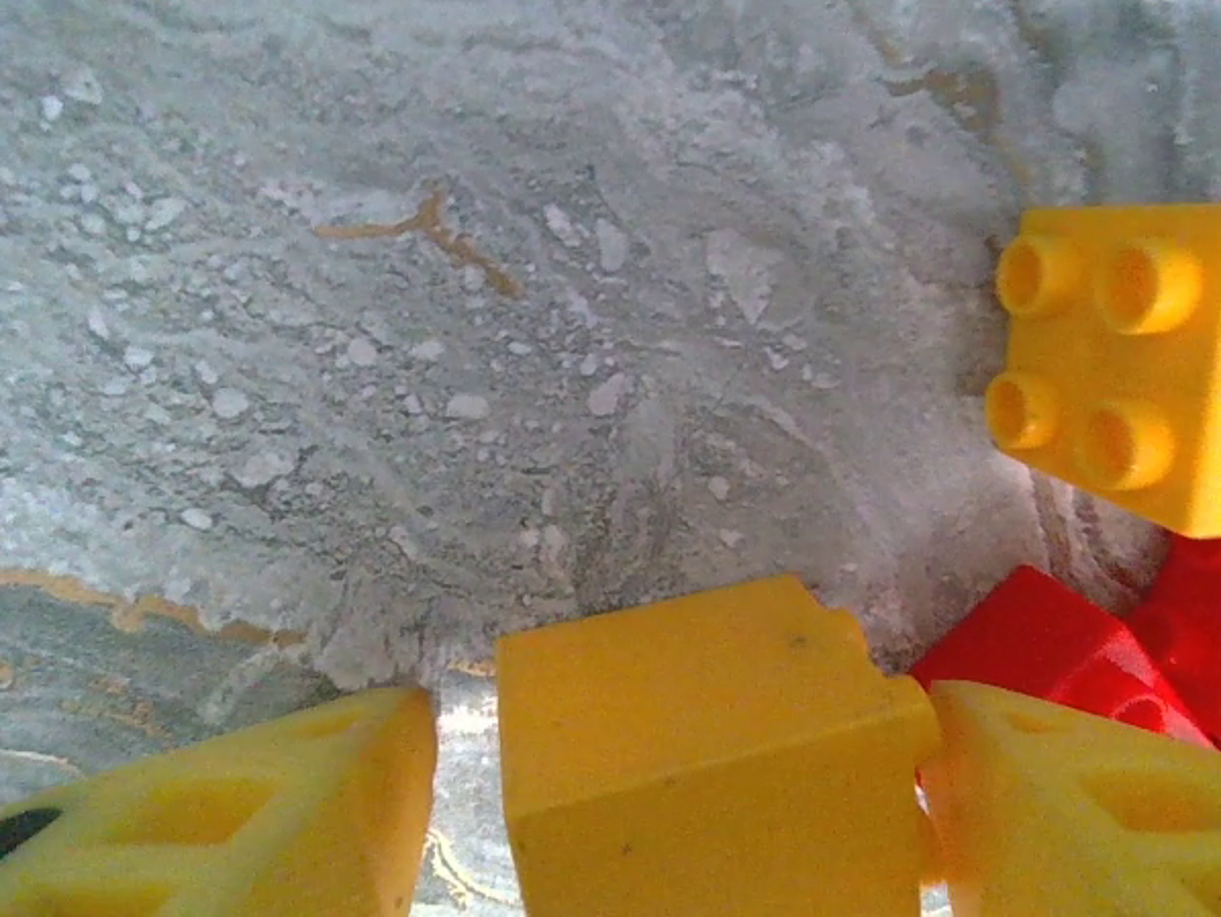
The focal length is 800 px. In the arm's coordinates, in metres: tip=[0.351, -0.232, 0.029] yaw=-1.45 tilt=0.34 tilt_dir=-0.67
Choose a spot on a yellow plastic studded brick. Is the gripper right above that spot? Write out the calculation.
Yellow plastic studded brick: at (695, 754)
Where the gripper would land: (674, 729)
Error right in the picture: about -0.003 m
Error up in the picture: about 0.009 m (as if seen from straight overhead; perspective puts the point's pixel below the landing spot)
Picture right, in the arm's axes = (cos(yaw), sin(yaw)) = (cos(-1.45), sin(-1.45)) = (0.121, -0.993)
Picture up, in the arm's axes = (-sin(yaw), cos(yaw)) = (0.993, 0.121)
Move = error right * picture right + error up * picture up = -0.003 * (0.121, -0.993) + 0.009 * (0.993, 0.121) = (0.009, 0.004) m
Target = tip + move = (0.351, -0.232) + (0.009, 0.004) = (0.360, -0.228) m
Distance to move = sqrt(0.009^2 + 0.004^2) = 0.010 m
Lined up (within 0.02 m)? 0.010 < 0.02, so yes
